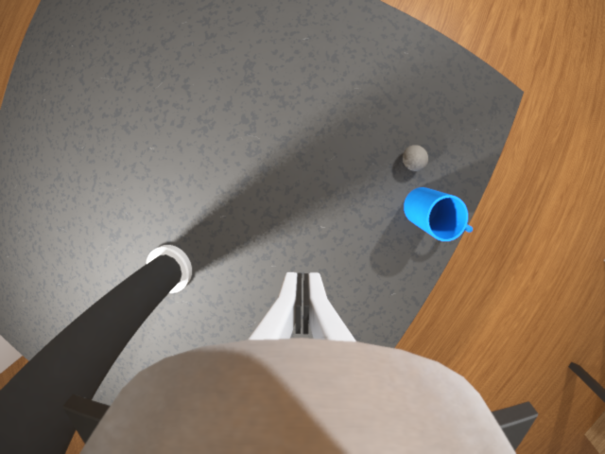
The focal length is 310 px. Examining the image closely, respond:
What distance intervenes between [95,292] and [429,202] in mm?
686

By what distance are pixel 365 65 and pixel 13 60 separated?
1999 mm

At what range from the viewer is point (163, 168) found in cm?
50.7

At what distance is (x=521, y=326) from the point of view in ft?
4.187

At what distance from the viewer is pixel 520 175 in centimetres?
111.3

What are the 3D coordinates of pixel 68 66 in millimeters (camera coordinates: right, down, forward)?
(-500, -342, 461)

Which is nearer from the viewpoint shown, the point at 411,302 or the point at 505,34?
the point at 411,302

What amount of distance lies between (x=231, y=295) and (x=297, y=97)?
1.214ft

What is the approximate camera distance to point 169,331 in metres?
0.580

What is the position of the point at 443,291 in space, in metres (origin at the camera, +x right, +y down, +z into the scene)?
(0.622, 0.285, 1.239)

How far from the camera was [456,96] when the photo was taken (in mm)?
462

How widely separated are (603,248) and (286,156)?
1897 millimetres

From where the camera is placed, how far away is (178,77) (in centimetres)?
47.0

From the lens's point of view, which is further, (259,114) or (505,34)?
(505,34)

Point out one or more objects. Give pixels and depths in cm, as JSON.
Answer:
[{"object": "ball", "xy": [415, 158], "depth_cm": 45.0}, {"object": "mug", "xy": [441, 215], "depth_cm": 48.1}]

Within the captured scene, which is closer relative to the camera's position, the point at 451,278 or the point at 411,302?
the point at 411,302

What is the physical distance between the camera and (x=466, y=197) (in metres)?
0.501

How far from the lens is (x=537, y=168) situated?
3.615 ft
